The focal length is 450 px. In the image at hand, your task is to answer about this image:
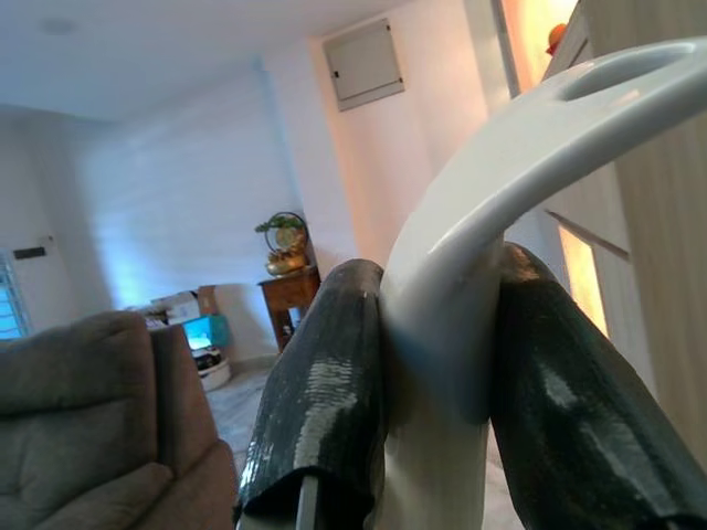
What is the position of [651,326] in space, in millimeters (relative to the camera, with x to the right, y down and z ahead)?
(557, 123, 832)

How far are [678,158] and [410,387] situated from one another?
2.948ft

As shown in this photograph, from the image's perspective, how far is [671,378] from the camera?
83.6 cm

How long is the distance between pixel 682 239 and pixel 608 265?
1.037 feet

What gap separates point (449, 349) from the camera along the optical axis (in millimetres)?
69

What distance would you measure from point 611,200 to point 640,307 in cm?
25.3

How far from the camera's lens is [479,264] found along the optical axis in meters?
0.064

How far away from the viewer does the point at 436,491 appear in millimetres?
85

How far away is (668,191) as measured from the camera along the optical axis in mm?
775

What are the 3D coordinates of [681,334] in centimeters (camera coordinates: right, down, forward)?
(60.0, 13.5, 81.5)

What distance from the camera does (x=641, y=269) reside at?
32.18 inches

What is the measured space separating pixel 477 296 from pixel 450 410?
0.022 meters

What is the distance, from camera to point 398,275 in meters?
0.070

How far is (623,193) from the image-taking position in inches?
31.39

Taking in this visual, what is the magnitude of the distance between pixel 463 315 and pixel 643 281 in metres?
0.915

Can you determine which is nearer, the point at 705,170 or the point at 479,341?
the point at 479,341

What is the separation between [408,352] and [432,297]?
1.1 cm

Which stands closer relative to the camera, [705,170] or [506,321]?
[506,321]

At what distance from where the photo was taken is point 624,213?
31.60 inches

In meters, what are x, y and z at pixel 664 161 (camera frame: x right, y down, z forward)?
(0.536, -0.170, 0.767)
